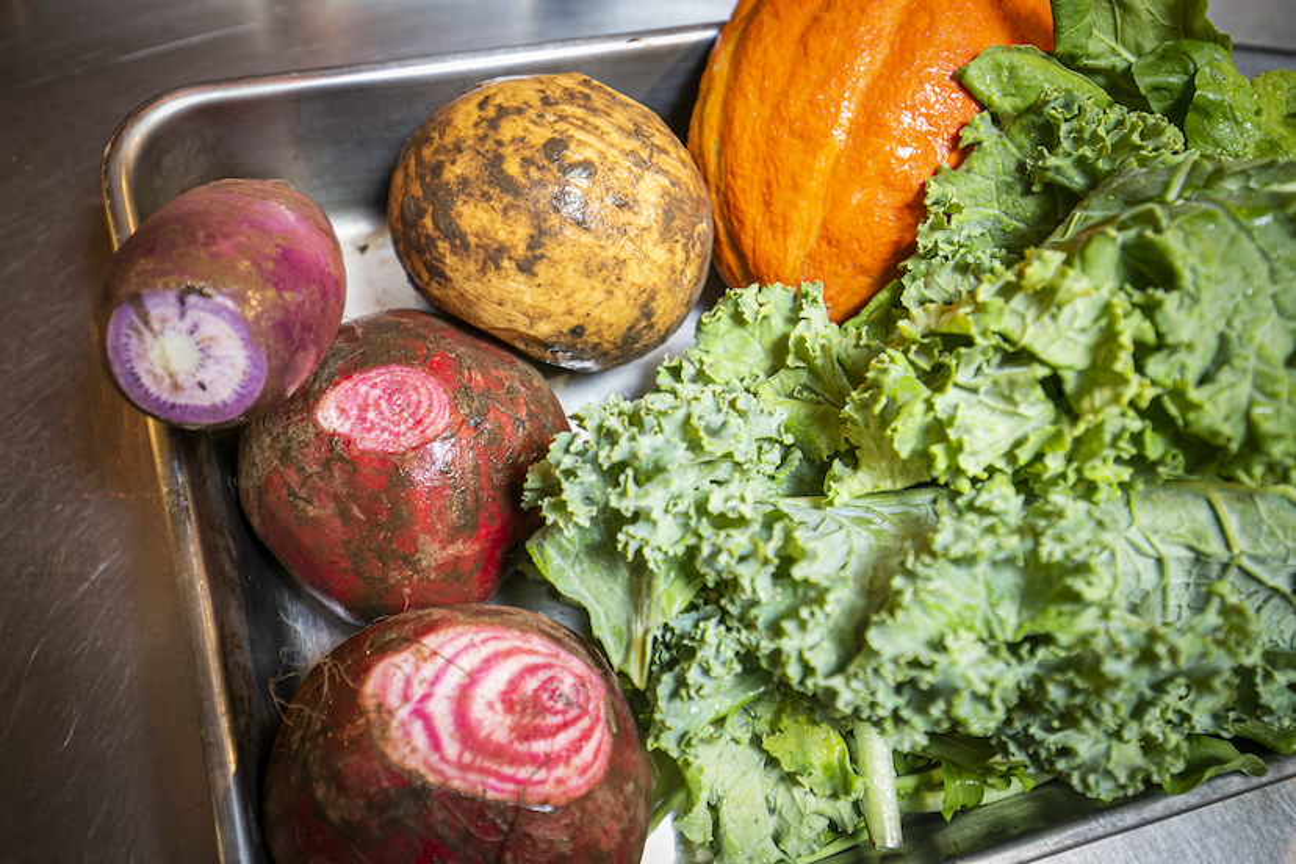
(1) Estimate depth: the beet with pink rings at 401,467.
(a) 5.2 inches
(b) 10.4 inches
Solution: b
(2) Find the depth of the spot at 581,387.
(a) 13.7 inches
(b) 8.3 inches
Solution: a
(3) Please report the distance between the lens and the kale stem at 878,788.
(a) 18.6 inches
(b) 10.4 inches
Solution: b
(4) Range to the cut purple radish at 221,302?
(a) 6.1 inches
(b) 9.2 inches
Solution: b
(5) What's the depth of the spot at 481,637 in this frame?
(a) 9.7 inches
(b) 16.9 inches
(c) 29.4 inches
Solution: a
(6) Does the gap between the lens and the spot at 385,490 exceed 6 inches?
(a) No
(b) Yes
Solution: b
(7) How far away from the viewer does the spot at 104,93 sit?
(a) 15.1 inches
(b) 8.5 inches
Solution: a
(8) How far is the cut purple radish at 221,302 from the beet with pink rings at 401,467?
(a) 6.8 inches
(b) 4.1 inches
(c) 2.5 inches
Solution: c
